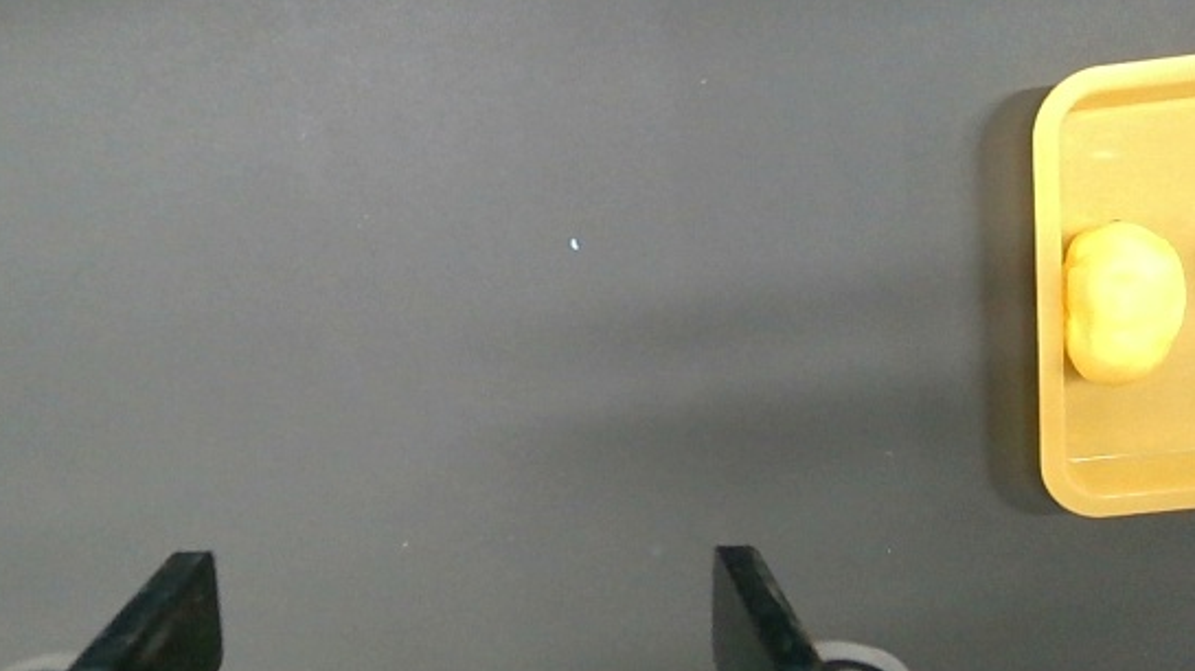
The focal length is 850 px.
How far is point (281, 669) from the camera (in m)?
0.561
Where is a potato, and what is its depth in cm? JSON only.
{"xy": [1123, 305], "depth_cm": 45.8}
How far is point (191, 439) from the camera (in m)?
0.537
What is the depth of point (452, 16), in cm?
49.3
